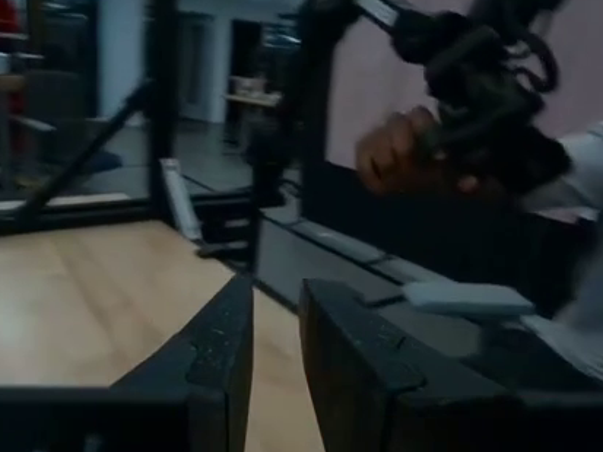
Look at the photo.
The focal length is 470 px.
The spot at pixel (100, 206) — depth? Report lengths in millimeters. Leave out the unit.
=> 763
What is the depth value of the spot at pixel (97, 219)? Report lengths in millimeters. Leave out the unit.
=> 731
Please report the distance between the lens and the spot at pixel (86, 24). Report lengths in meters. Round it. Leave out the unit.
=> 3.85
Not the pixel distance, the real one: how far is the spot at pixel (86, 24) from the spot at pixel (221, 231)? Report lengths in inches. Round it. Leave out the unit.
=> 153
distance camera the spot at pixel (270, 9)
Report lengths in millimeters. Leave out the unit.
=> 4339
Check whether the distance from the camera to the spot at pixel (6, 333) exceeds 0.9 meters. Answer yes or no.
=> no
